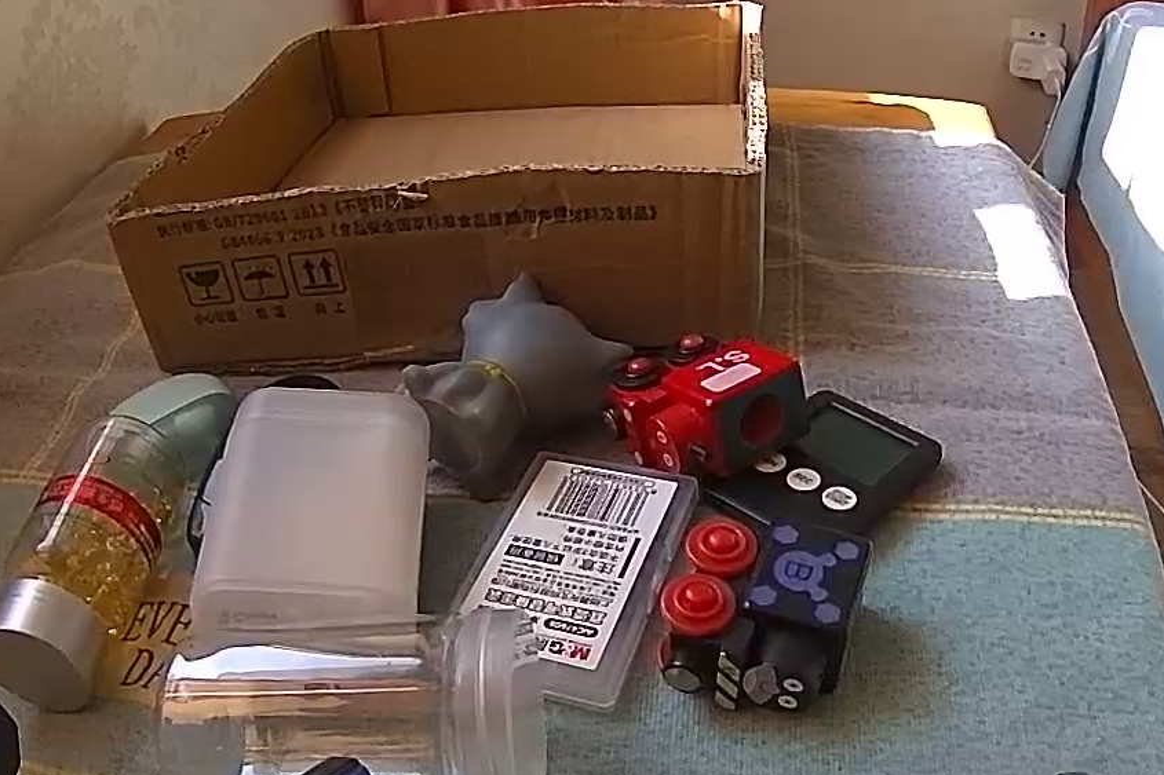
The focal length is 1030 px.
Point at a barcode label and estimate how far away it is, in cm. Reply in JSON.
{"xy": [595, 496], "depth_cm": 32.2}
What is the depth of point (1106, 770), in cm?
26.0
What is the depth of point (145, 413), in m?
0.340
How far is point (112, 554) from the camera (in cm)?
27.9
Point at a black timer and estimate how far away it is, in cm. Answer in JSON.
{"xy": [849, 465], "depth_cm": 33.5}
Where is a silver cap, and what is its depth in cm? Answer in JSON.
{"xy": [44, 639], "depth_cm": 24.8}
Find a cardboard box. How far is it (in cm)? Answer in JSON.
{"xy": [382, 198], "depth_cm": 33.7}
